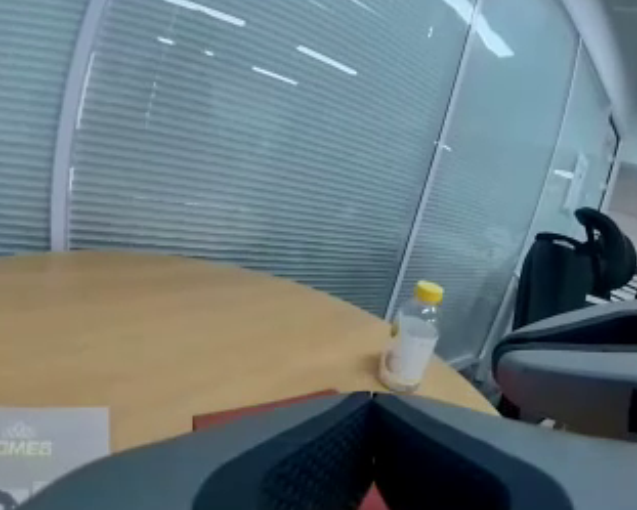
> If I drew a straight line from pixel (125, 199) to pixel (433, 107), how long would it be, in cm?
100.8 cm
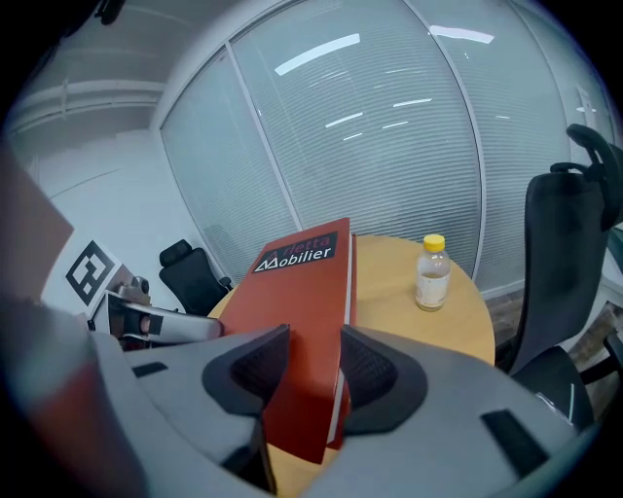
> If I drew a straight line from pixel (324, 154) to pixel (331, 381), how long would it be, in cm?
86.0 cm
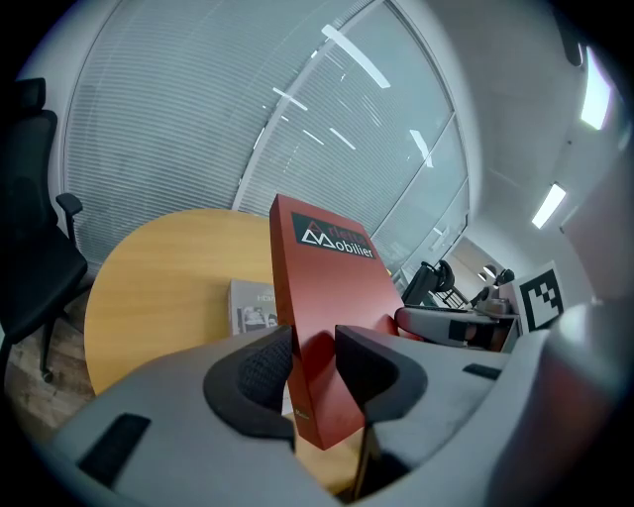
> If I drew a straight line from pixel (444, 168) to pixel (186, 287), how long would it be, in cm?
209.6 cm
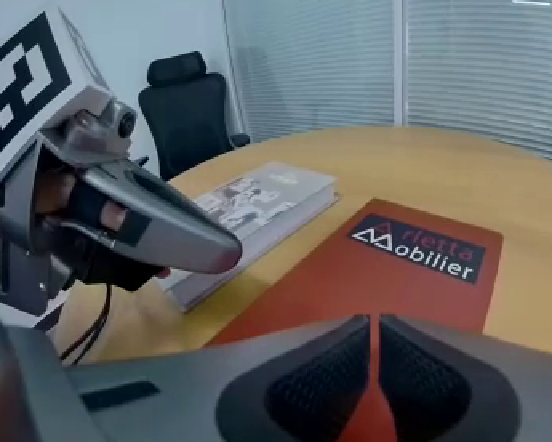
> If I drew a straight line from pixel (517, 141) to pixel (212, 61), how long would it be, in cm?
171.3 cm
